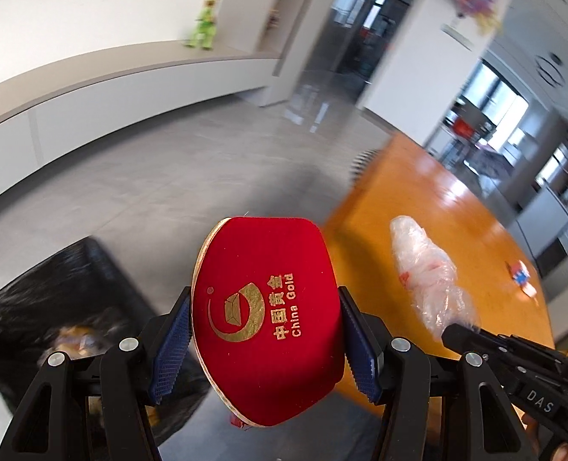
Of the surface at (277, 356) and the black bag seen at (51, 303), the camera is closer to the surface at (277, 356).
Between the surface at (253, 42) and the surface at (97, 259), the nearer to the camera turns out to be the surface at (97, 259).
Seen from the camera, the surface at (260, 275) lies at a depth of 94 mm.
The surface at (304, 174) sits 1168 mm from the camera.
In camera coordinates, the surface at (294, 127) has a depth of 1464 mm.
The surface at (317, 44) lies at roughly 2479 mm from the camera.
